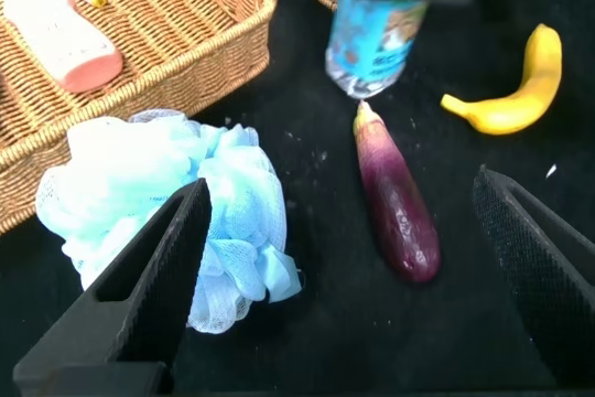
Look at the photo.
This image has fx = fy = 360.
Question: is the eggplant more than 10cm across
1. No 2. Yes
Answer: 1

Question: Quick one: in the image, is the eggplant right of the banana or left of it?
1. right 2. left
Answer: 2

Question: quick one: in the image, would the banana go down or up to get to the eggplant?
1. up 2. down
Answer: 2

